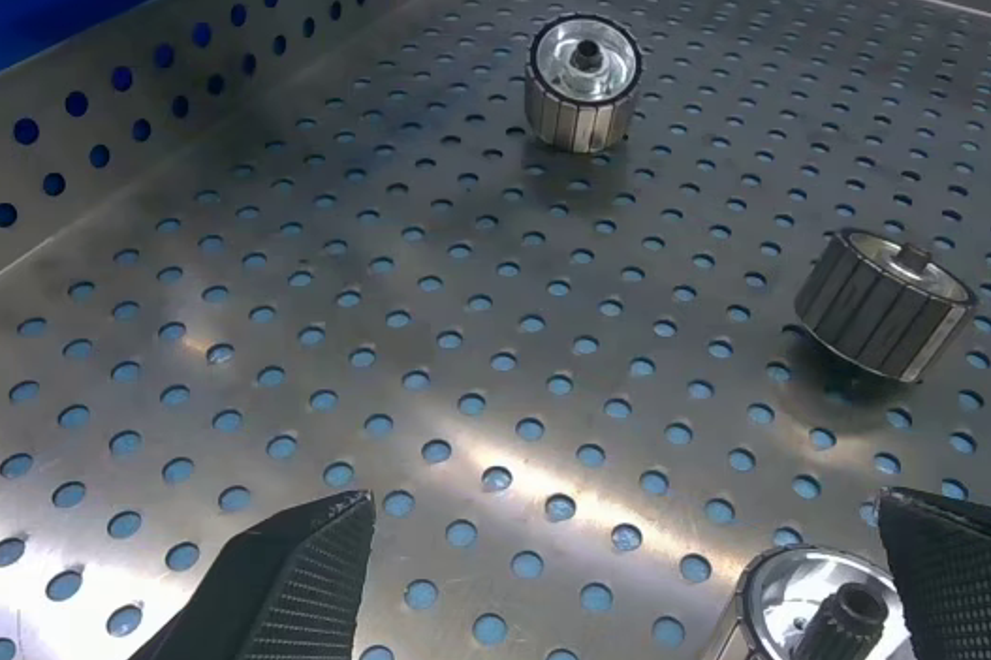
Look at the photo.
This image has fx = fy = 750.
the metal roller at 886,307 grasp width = 37 mm.
